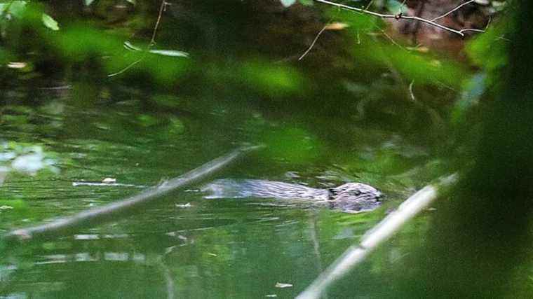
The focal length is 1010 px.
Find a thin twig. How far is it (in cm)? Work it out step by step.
Pixel: (313, 42)
Edge pixels: (299, 60), (327, 24)
Size in pixels = √((327 − 299)² + (60 − 24)²) = 46 px
Physical size ≈ 11.5 cm
Depth = focal length × physical size ÷ size in pixels = 1010 × 11.5 ÷ 46 = 252.5 cm
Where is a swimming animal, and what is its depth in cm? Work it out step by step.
Pixel: (299, 192)
Edge pixels: (203, 187), (380, 198)
Size in pixels = √((380 − 203)² + (198 − 187)²) = 177 px
Physical size ≈ 67.8 cm
Depth = focal length × physical size ÷ size in pixels = 1010 × 67.8 ÷ 177 = 386.9 cm
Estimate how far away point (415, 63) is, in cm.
205.9
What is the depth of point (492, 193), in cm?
180.3
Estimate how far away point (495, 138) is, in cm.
181.5
